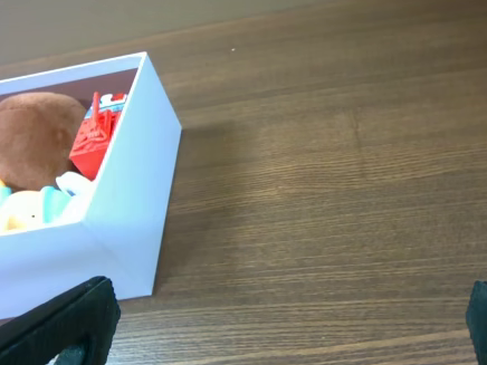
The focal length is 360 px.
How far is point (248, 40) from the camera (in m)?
0.517
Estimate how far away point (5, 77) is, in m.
0.561
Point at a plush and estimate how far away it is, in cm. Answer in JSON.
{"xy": [30, 125], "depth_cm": 28.9}
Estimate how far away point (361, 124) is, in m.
0.352
